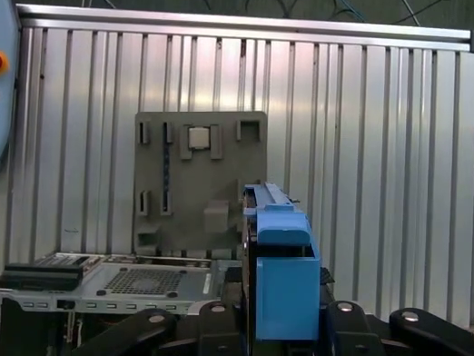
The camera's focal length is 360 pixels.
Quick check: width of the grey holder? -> about 19.1 cm
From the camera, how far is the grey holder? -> about 57.0 cm
